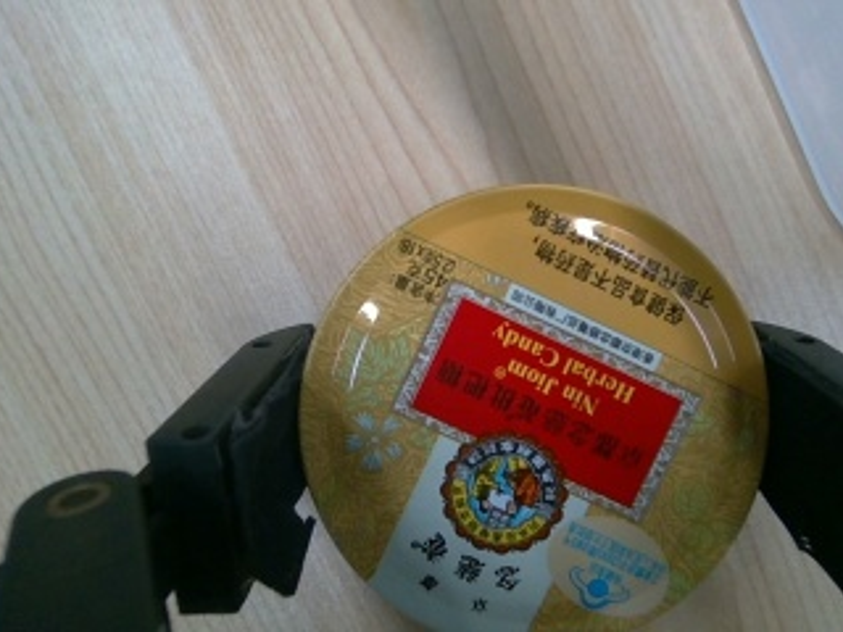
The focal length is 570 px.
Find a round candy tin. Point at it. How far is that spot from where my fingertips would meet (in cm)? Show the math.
Where the fingertips would meet: at (520, 360), depth ≈ 11.2 cm
Round candy tin: at (536, 398), depth ≈ 7.9 cm
Ahead = object depth - fingertip depth = 7.9 - 11.2 = -3.3 cm
Right of the fingertips ≈ -0.1 cm
Down from the fingertips ≈ 0.3 cm
Distance = sqrt(ahead^2 + right^2 + down^2) = sqrt((-3.3)^2 + (-0.1)^2 + 0.3^2) = 3.3 cm
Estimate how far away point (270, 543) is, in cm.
7.2
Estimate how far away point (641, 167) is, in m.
0.106
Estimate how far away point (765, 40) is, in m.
0.106
